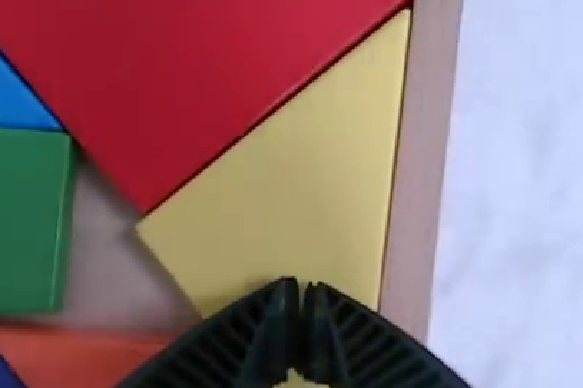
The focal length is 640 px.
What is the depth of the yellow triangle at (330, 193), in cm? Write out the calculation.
Physical span ≈ 3.5 cm
Endpoints: (269, 118), (381, 256)
Apparent span = √((381 - 269)² + (256 - 118)²) = 178 px
Distance = focal length × physical span / apparent span = 640 × 3.5 / 178 = 12.6 cm
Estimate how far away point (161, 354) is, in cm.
10.4
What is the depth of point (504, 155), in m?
0.132
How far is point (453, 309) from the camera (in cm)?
13.3
